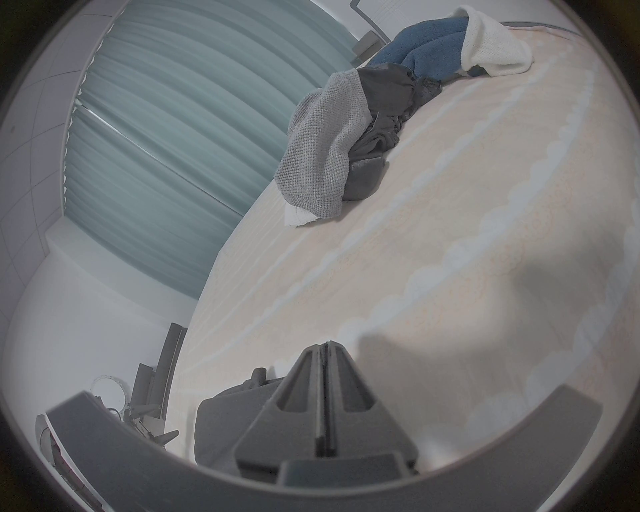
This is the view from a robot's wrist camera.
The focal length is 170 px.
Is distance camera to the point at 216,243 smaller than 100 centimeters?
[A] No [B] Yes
[A] No
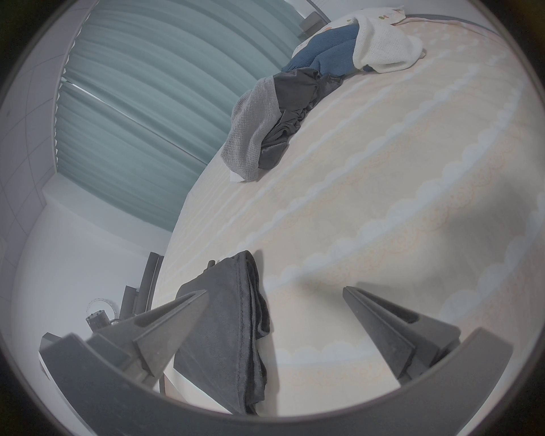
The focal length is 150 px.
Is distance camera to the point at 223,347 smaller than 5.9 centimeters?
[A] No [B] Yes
[A] No
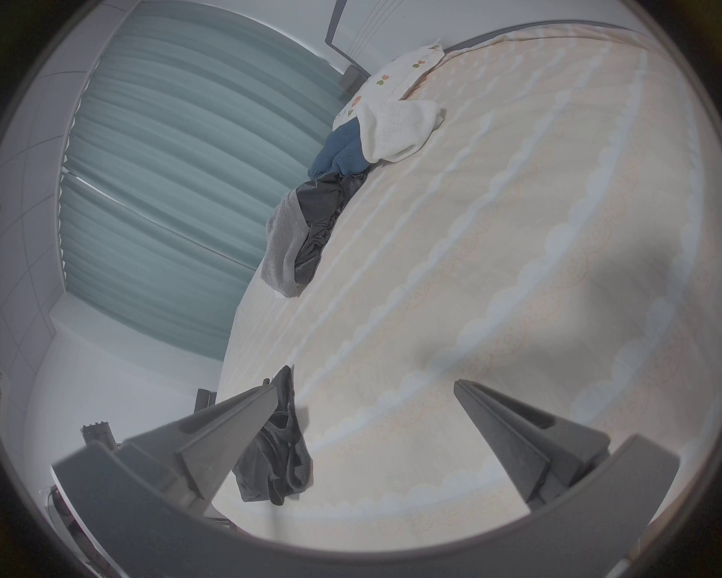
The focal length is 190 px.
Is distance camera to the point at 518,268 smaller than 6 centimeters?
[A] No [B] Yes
[A] No
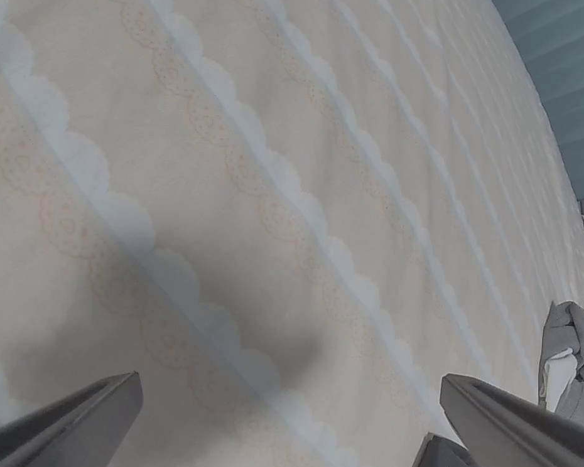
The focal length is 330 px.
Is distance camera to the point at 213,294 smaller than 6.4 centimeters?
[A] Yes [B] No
[B] No
